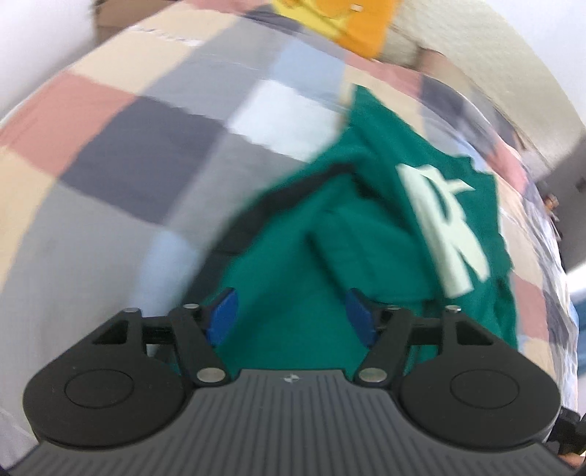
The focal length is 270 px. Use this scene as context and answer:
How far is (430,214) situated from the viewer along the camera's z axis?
32.0 cm

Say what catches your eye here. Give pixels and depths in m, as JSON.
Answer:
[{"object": "orange pillow", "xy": [340, 18], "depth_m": 0.682}, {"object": "green zip jacket", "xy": [323, 264], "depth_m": 0.293}, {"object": "patchwork bedspread", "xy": [121, 153], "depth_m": 0.275}, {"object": "cream quilted headboard", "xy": [476, 47], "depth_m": 0.730}]

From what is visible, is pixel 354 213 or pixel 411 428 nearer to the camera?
pixel 411 428

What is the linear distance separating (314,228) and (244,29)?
569 mm

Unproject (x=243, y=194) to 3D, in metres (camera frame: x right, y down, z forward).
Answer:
(-0.056, -0.039, 0.315)

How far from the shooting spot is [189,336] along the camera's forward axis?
3.06 inches

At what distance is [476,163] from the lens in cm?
69.7

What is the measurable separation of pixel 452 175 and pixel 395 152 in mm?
194

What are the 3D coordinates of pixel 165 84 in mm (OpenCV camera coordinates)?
(-202, -230, 360)

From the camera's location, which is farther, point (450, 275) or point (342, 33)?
point (342, 33)

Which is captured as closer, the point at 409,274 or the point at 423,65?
the point at 409,274

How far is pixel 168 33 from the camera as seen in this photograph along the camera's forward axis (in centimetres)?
43.5

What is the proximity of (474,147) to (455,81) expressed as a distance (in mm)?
281

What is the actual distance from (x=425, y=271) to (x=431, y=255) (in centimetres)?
2.2

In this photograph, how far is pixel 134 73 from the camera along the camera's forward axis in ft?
1.143

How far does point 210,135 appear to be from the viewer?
339 millimetres

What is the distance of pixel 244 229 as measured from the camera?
285 millimetres

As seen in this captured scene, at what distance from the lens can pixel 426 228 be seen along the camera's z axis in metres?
0.316
